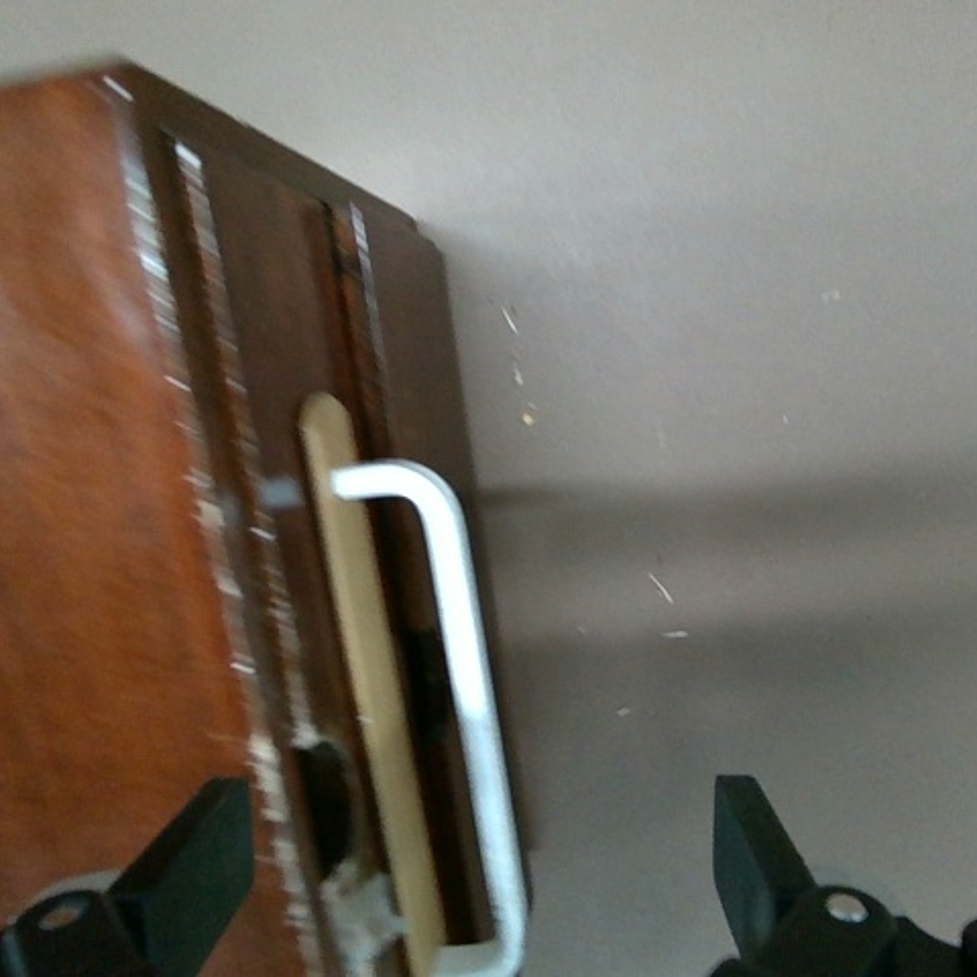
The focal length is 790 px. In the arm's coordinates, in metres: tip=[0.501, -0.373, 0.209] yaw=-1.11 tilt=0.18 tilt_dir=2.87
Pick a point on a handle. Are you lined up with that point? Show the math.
Handle: at (469, 672)
Spot straight below the gripper: (565, 530)
Gap right in the picture ≈ -0.015 m
Gap up in the picture ≈ 0.001 m
Picture right, in the arm's axes = (cos(yaw), sin(yaw)) = (cos(-1.11), sin(-1.11)) = (0.445, -0.896)
Picture up, in the arm's axes = (-sin(yaw), cos(yaw)) = (0.896, 0.445)
Move = gap right × picture right + gap up × picture up = -0.015 × (0.445, -0.896) + 0.001 × (0.896, 0.445) = (-0.006, 0.014) m
New position = tip + move = (0.501, -0.373) + (-0.006, 0.014) = (0.495, -0.359) m
Distance to move = √((-0.006)² + 0.014²) = 0.015 m
Lined up (within 0.02 m)? 0.015 < 0.02, so yes
